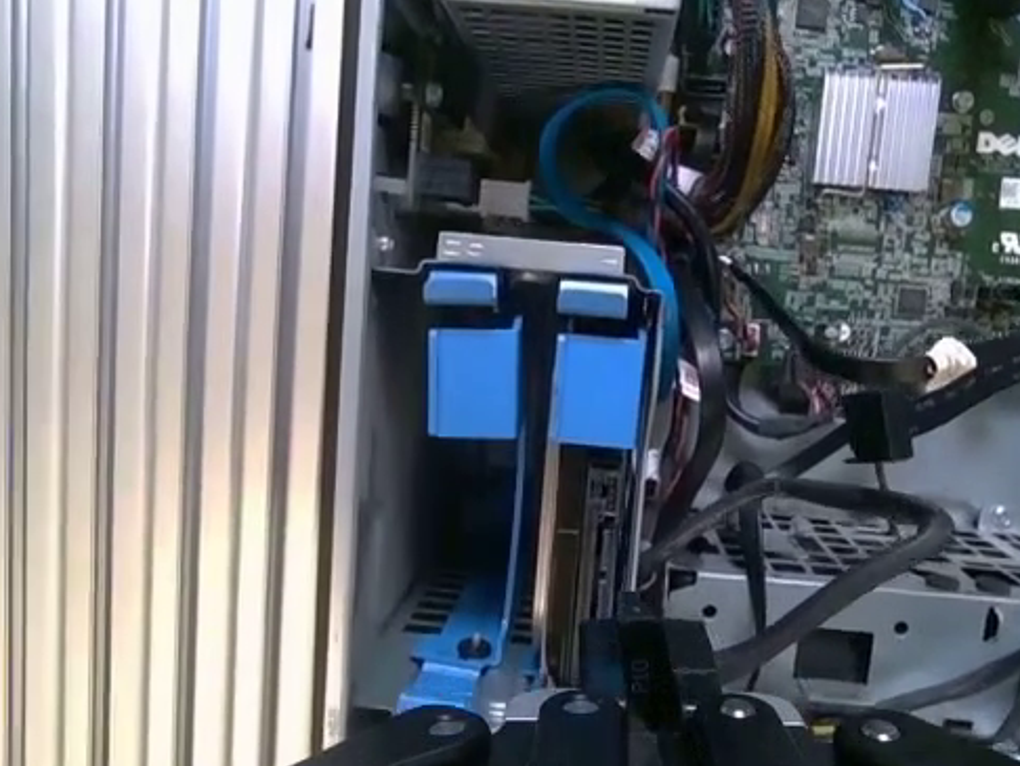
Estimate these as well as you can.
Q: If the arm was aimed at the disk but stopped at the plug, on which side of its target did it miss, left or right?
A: right
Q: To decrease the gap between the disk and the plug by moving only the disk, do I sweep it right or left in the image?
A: right
